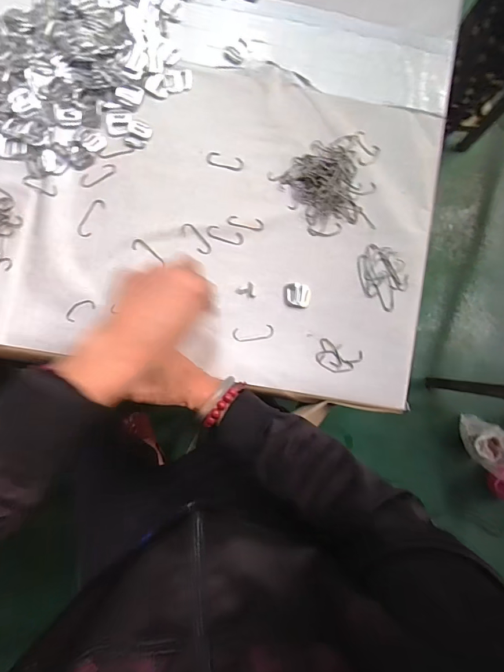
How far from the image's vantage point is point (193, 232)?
0.449 m

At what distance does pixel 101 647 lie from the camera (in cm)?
21.2

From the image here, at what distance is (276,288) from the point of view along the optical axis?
45.2cm

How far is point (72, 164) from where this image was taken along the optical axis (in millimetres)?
445

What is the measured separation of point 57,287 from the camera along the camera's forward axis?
43.6 centimetres

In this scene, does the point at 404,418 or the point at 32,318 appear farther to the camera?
the point at 404,418

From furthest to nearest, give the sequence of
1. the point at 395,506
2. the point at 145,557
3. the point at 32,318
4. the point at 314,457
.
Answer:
the point at 32,318
the point at 314,457
the point at 395,506
the point at 145,557

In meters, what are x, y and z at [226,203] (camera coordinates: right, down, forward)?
(-0.030, -0.157, 0.453)

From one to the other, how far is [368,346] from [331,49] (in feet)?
1.203

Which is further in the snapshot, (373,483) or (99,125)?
(99,125)

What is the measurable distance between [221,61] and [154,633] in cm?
56.2

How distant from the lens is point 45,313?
1.427ft

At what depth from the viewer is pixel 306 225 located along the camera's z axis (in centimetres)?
45.8

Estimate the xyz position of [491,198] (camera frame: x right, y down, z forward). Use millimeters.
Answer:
(821, -470, 1316)

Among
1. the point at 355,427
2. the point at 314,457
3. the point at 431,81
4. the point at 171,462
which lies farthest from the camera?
the point at 355,427

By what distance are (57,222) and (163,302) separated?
23.3 centimetres

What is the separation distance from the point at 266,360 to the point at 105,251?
0.225m

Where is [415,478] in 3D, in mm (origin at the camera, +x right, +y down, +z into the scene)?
(546, 478, 1284)

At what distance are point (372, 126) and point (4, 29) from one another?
0.449 m

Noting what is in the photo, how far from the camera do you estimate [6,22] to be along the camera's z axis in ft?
1.476

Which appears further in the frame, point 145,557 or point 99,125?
point 99,125

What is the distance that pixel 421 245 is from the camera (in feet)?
1.506

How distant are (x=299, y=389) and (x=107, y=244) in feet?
0.914
